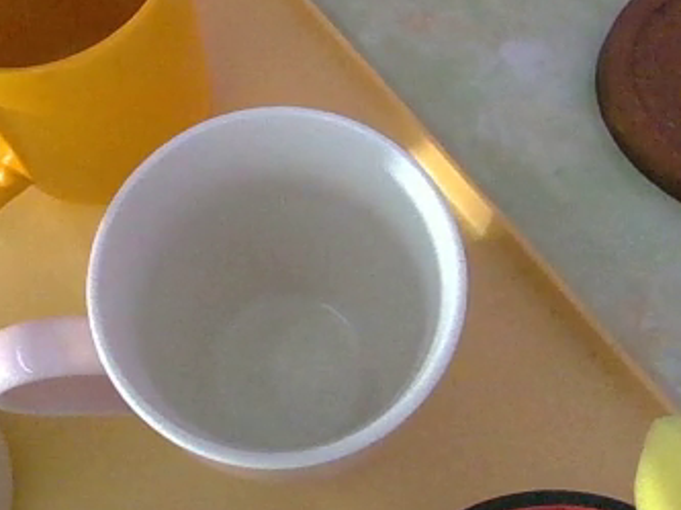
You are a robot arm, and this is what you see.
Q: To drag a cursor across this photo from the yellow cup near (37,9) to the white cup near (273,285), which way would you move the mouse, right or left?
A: right
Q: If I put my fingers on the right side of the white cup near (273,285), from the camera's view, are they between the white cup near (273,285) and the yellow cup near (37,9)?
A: no
